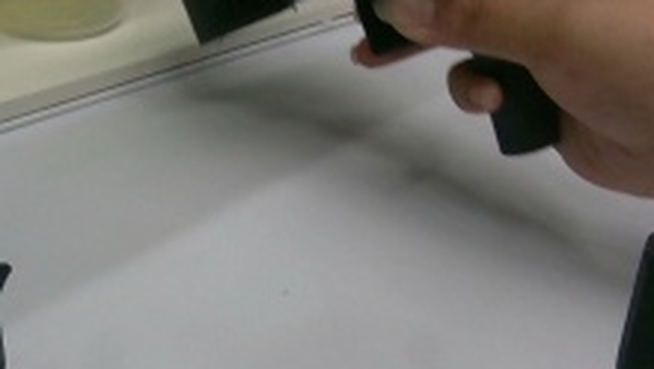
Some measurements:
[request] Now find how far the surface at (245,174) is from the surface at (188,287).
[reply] 7 centimeters.
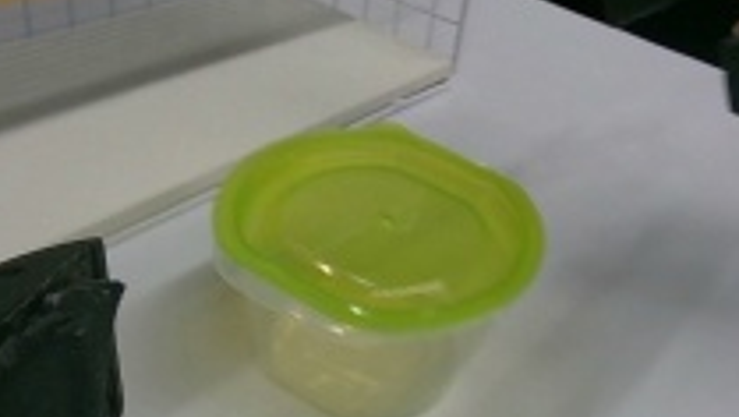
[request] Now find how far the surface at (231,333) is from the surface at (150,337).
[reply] 3 centimeters.
